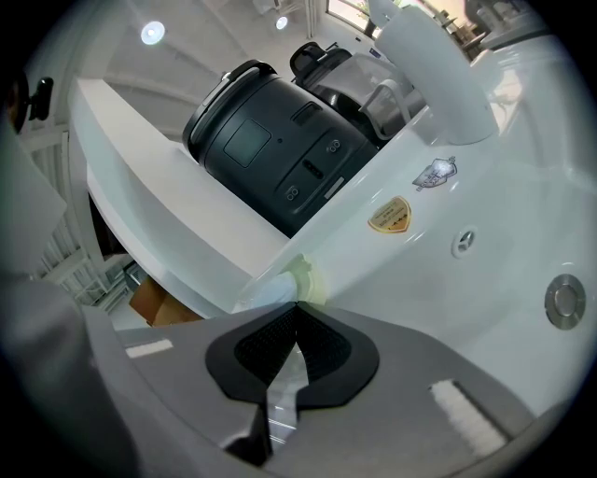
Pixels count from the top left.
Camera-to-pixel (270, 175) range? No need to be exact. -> ~18 inches
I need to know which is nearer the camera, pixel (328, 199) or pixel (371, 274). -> Pixel (371, 274)
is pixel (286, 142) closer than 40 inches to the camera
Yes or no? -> Yes
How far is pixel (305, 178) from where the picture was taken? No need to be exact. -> ~19 inches
